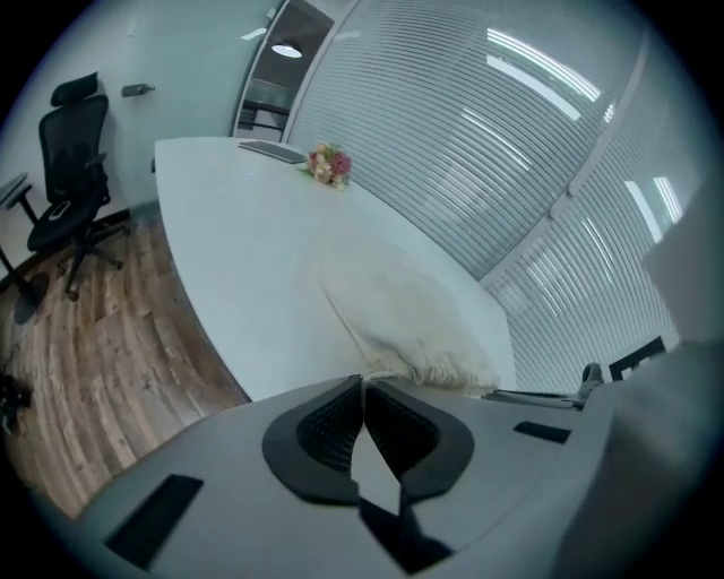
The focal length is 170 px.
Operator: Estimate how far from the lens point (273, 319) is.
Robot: 13.8 cm
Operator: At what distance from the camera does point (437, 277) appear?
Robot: 35.1 cm
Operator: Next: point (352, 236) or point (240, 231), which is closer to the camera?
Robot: point (240, 231)
